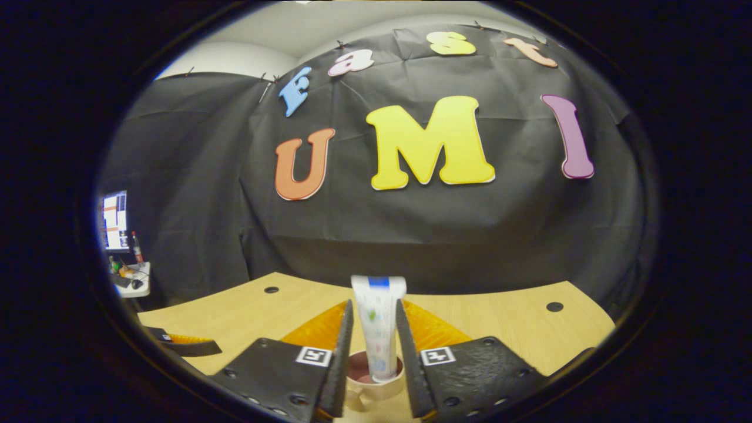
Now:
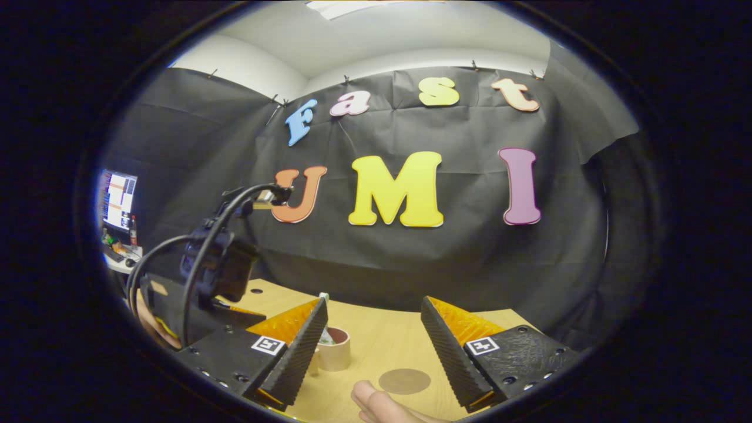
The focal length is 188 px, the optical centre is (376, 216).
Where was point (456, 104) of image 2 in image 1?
[475, 54]
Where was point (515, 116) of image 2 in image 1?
[539, 68]
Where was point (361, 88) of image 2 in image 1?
[360, 48]
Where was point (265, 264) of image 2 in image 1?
[278, 253]
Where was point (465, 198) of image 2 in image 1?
[516, 146]
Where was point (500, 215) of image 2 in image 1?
[558, 166]
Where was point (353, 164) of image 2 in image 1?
[368, 118]
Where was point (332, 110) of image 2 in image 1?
[331, 71]
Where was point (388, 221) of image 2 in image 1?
[424, 180]
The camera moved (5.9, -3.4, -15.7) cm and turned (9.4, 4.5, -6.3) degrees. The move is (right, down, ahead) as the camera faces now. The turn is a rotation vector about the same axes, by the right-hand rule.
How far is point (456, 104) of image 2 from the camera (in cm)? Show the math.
Same point in image 1: (475, 54)
Lens distortion: too large to triangulate
Depth by eye ≈ 66.9 cm
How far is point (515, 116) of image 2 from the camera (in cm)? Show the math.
Same point in image 1: (539, 68)
Lens distortion: too large to triangulate
Depth by eye ≈ 52.1 cm
